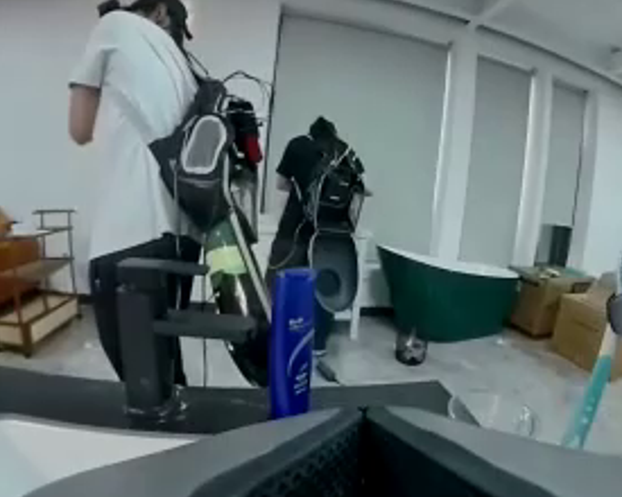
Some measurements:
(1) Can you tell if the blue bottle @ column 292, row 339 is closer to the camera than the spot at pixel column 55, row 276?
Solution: Yes.
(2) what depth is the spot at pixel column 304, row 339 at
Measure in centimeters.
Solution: About 37.5 centimeters.
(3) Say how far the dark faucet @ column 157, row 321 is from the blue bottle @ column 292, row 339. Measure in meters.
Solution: About 0.148 meters.
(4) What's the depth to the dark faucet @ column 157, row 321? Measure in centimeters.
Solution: About 35.9 centimeters.
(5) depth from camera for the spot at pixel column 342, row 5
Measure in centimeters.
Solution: About 247.7 centimeters.
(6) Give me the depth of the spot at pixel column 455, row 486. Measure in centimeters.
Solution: About 6.1 centimeters.
